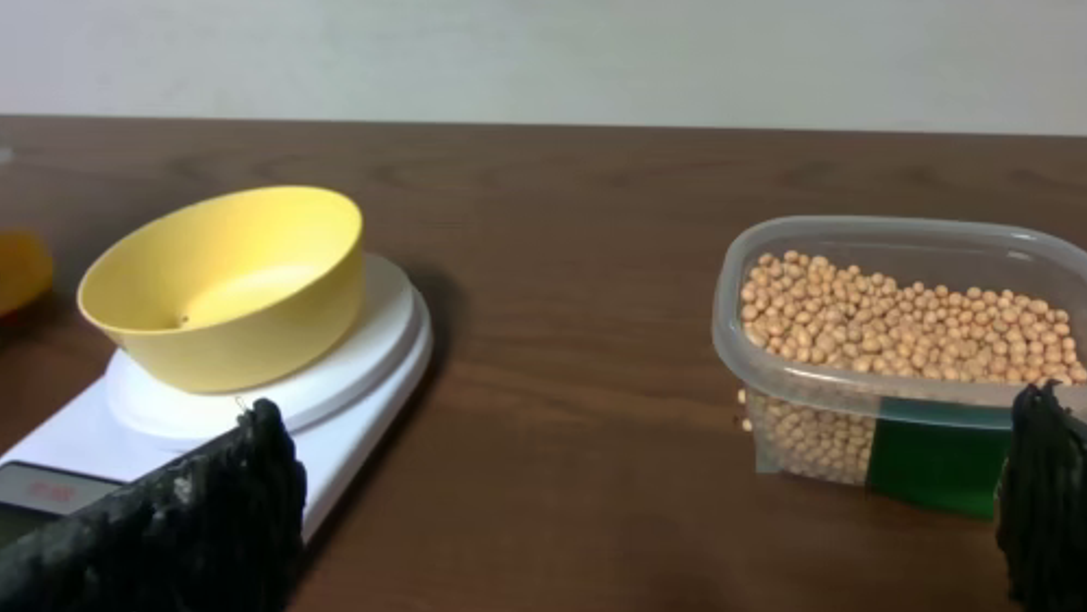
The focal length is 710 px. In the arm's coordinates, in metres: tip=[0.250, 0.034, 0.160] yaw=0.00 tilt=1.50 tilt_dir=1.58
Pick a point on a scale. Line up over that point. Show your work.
Scale: at (133, 423)
Going straight down, the gripper lands: below the picture
Error right in the picture ≈ -0.235 m
Error up in the picture ≈ 0.162 m
Picture right, in the arm's axes = (cos(yaw), sin(yaw)) = (cos(0.00), sin(0.00)) = (1.000, 0.000)
Picture up, in the arm's axes = (-sin(yaw), cos(yaw)) = (0.000, 1.000)
Move = error right × picture right + error up × picture up = -0.235 × (1.000, 0.000) + 0.162 × (0.000, 1.000) = (-0.235, 0.162) m
Target = tip + move = (0.250, 0.034) + (-0.235, 0.162) = (0.015, 0.196) m
Length of the move = √((-0.235)² + 0.162²) = 0.285 m
Lined up before the move (within 0.02 m)? 0.285 ≥ 0.02, so no
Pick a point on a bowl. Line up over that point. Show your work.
Bowl: at (221, 295)
Going straight down, the gripper lands: below the picture
Error right in the picture ≈ -0.222 m
Error up in the picture ≈ 0.228 m
Picture right, in the arm's axes = (cos(yaw), sin(yaw)) = (cos(0.00), sin(0.00)) = (1.000, 0.000)
Picture up, in the arm's axes = (-sin(yaw), cos(yaw)) = (0.000, 1.000)
Move = error right × picture right + error up × picture up = -0.222 × (1.000, 0.000) + 0.228 × (0.000, 1.000) = (-0.222, 0.228) m
Target = tip + move = (0.250, 0.034) + (-0.222, 0.228) = (0.028, 0.262) m
Length of the move = √((-0.222)² + 0.228²) = 0.318 m
Lined up before the move (within 0.02 m)? 0.318 ≥ 0.02, so no
